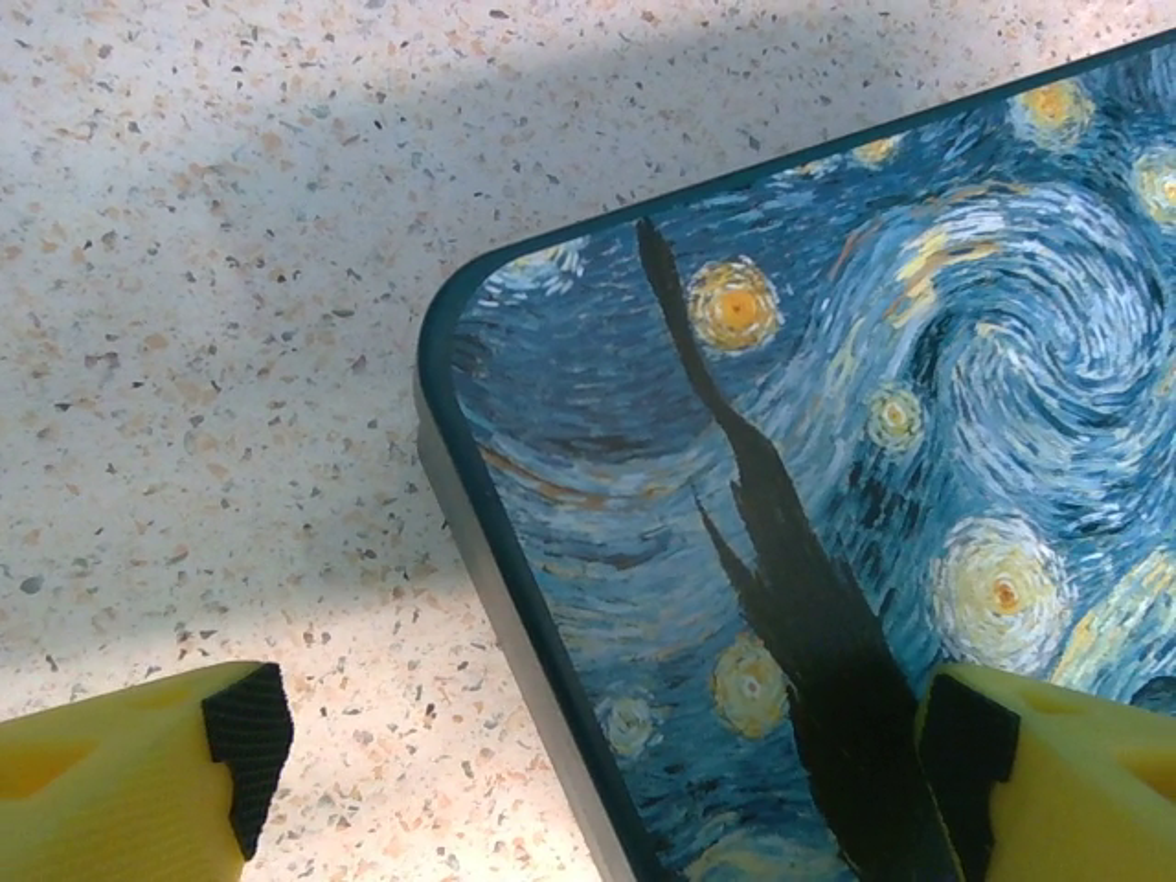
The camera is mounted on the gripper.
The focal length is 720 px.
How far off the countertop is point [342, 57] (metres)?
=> About 0.000 metres
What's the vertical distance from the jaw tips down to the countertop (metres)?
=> About 0.061 metres
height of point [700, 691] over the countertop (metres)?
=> About 0.069 metres
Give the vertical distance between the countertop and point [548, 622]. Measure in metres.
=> About 0.068 metres
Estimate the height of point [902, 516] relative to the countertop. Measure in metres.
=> About 0.071 metres
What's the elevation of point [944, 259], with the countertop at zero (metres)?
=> About 0.072 metres
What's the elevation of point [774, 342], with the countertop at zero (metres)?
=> About 0.070 metres
